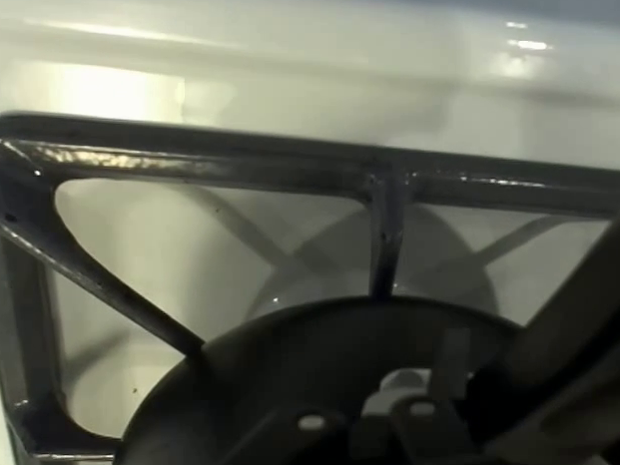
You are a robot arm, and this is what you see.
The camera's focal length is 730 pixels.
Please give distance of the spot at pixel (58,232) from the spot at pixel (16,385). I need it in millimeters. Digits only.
82
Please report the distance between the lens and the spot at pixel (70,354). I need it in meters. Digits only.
0.298
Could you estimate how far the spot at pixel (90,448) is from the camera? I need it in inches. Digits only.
10.8
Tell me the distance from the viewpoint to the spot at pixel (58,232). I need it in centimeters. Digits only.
22.9
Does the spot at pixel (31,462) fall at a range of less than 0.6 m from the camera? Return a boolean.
True
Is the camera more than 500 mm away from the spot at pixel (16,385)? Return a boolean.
False
